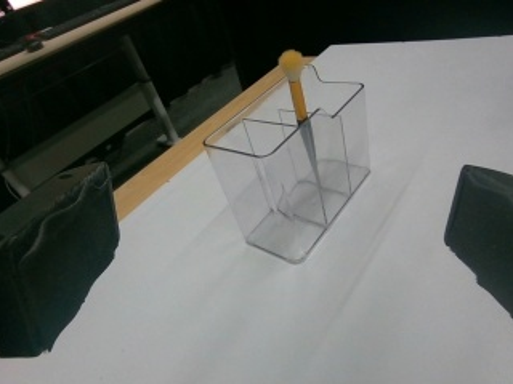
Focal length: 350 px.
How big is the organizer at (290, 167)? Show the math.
Actual size ≈ 13.4 cm
Edge pixels: (234, 215), (364, 114)
Size in the image = sqrt((364 - 234)^2 + (215 - 114)^2) = 165 px
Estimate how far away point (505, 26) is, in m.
0.736
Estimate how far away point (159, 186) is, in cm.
44.4
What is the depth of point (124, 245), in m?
0.345
